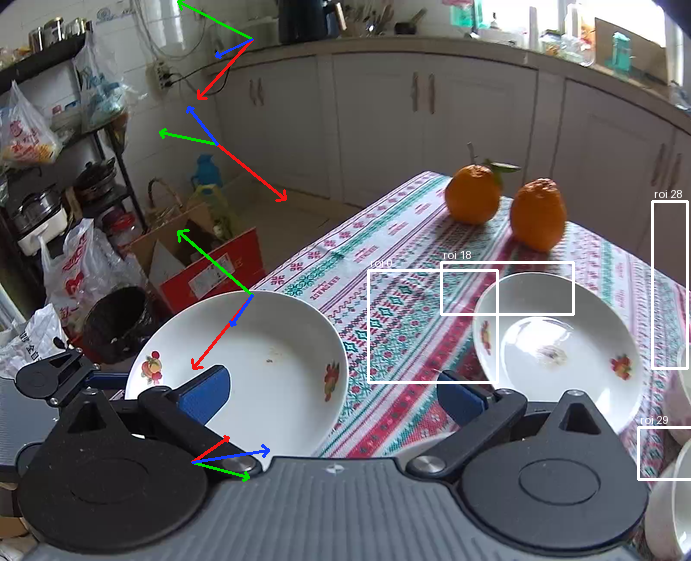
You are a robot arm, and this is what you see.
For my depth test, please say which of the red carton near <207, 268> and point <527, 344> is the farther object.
the red carton near <207, 268>

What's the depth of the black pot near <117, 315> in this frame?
about 33.6 in

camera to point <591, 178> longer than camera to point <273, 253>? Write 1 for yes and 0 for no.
0

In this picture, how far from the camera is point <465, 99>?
about 31.9 in

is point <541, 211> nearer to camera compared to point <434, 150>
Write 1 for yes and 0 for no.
1

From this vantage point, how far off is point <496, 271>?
about 13.2 in

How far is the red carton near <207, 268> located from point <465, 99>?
about 36.0 in

